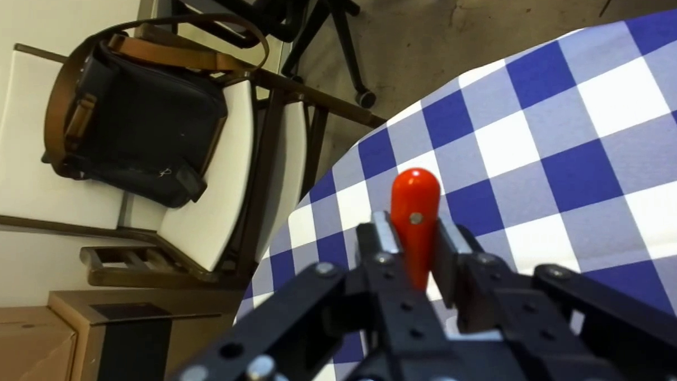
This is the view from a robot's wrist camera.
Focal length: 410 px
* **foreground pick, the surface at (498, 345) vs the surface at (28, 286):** surface at (498, 345)
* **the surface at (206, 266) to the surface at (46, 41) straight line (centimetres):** 78.4
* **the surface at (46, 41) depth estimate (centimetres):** 109.3
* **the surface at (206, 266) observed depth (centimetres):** 88.0
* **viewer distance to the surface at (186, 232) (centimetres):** 102.2
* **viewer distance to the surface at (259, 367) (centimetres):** 8.4
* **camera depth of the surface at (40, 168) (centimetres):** 106.0
